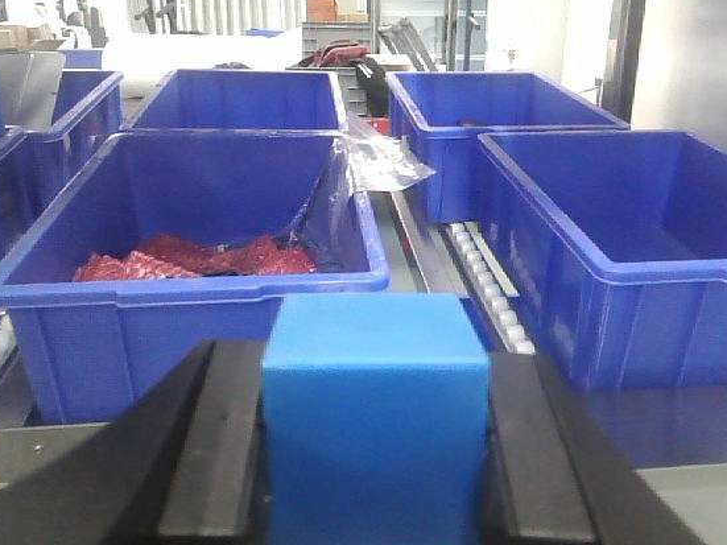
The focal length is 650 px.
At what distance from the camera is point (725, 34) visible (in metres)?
1.046

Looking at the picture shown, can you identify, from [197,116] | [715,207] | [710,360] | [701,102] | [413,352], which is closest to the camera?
[413,352]

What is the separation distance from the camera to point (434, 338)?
0.316 feet

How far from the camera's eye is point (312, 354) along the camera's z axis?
3.60 inches

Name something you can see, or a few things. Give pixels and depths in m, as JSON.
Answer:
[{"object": "bright blue block", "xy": [375, 448], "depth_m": 0.097}]

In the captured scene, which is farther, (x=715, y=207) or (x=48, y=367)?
(x=715, y=207)

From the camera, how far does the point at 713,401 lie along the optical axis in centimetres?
64.4

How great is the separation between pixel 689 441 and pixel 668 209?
52.2 cm

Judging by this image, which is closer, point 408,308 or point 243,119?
point 408,308

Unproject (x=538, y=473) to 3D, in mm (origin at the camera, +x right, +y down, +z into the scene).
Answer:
(22, 25, 83)

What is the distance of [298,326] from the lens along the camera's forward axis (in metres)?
0.100

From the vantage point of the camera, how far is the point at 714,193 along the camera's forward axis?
918 mm

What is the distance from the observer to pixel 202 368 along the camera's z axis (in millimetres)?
103

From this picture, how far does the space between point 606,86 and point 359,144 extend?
711mm

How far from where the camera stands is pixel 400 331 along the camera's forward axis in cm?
9.8

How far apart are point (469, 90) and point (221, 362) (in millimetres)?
1304

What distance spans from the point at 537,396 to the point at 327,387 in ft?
0.105

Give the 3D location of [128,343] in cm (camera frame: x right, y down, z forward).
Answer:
(-21.3, 6.5, 59.4)
